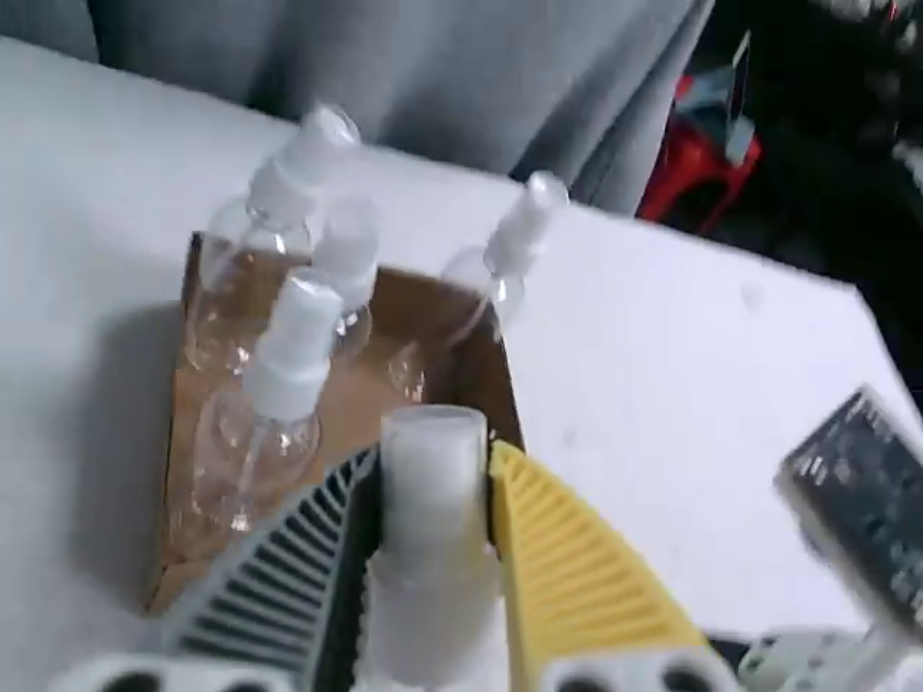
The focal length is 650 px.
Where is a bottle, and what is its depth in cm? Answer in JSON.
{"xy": [257, 431], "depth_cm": 21.5}
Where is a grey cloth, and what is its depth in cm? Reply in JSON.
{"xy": [511, 87], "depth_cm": 47.6}
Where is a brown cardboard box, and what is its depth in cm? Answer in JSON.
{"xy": [411, 303], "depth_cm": 35.5}
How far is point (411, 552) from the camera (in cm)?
11.6
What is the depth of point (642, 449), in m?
0.407
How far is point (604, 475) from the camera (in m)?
0.383
